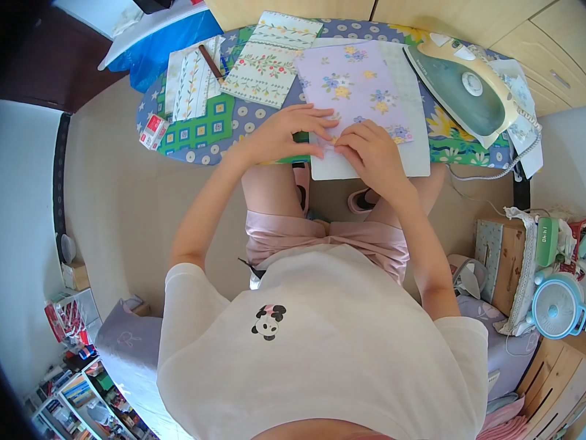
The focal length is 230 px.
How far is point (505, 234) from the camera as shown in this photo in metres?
0.550

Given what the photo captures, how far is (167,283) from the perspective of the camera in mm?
292

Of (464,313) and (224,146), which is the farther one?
(464,313)

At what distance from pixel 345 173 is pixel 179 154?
29.1 cm

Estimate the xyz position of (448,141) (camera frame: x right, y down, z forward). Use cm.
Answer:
(27.0, -14.2, 31.1)

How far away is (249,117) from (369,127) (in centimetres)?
19.2

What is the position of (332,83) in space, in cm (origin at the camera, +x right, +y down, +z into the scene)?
(6.0, -22.7, 32.2)

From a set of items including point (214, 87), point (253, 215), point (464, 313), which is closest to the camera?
point (214, 87)

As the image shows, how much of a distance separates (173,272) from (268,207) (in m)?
0.251

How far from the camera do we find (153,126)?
32.6cm

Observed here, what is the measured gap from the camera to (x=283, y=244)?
0.497m

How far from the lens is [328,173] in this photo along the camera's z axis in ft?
1.141

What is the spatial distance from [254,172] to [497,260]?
0.912 metres

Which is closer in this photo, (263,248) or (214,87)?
(214,87)

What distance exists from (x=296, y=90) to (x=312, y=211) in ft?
1.729

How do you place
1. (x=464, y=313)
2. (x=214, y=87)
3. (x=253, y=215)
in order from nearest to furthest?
(x=214, y=87) < (x=253, y=215) < (x=464, y=313)

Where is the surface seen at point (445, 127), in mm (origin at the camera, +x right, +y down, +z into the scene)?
(266, -168, 309)

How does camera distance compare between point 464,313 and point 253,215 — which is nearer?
point 253,215

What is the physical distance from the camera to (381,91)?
1.024ft

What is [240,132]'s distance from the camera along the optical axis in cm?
34.4

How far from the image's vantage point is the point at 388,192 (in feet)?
0.955

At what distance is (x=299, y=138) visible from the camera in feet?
1.109

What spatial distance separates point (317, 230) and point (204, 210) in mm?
335
